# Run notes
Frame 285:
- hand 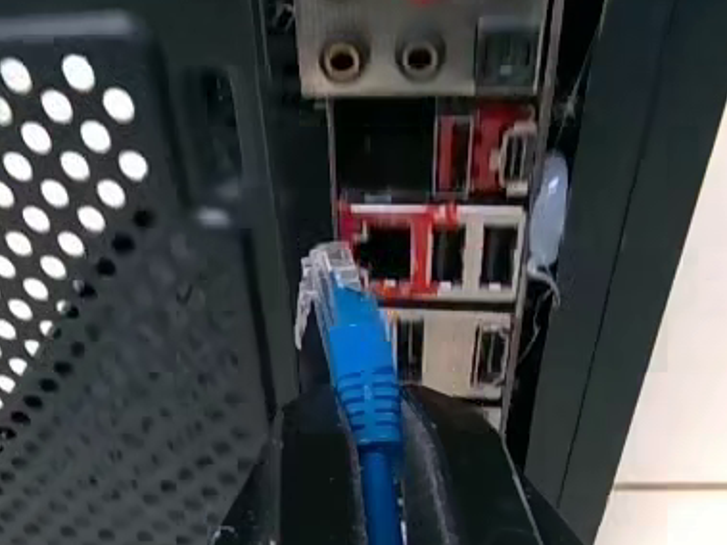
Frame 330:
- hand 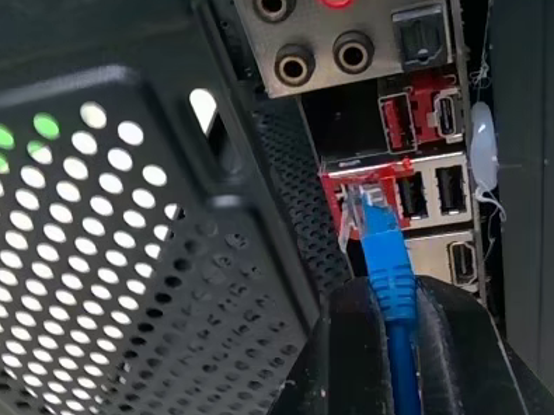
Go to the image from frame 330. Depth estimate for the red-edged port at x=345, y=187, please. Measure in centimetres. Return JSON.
{"estimate_cm": 12.1}

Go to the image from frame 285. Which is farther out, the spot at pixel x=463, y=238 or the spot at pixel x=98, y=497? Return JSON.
{"estimate": "spot at pixel x=98, y=497"}

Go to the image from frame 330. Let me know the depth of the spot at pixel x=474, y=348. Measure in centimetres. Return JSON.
{"estimate_cm": 6.6}

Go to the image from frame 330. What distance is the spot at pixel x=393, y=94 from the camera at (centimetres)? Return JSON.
{"estimate_cm": 10.8}

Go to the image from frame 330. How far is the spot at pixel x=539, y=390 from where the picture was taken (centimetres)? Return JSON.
{"estimate_cm": 6.1}

